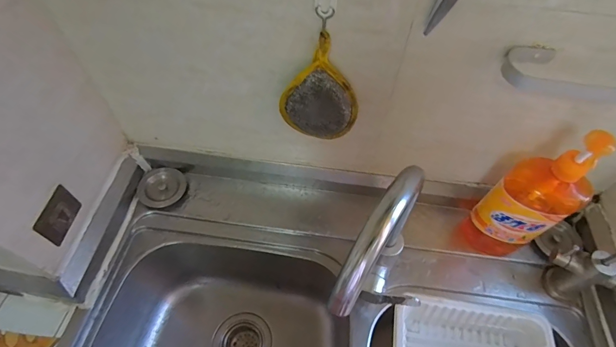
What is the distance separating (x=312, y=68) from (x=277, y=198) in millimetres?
293

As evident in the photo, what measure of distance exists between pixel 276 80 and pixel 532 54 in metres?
0.317

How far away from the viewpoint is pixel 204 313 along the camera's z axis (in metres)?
0.700

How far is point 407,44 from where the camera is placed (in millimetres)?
406

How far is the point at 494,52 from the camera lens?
395 mm

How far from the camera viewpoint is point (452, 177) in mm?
602

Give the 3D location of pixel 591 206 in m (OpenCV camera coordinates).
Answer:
(0.504, 0.058, 0.588)

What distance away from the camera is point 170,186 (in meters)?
0.645

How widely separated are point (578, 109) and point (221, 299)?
2.290ft

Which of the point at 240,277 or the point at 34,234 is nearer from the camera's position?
the point at 34,234

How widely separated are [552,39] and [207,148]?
0.521 m

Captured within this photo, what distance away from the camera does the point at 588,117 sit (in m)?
0.459

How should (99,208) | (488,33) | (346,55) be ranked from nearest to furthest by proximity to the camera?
1. (488,33)
2. (346,55)
3. (99,208)

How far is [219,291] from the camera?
71.8cm

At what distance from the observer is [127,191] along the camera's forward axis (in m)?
0.615

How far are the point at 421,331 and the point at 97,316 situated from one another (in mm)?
519

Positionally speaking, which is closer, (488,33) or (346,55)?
(488,33)

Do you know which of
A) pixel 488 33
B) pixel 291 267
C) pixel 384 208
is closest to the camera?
pixel 384 208

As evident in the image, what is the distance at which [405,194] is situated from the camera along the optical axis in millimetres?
289

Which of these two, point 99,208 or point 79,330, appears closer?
point 79,330

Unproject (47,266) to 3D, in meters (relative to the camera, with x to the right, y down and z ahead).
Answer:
(-0.349, 0.126, 0.469)

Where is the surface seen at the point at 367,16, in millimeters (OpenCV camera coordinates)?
(67, -175, 387)

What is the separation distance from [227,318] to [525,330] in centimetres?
54.9
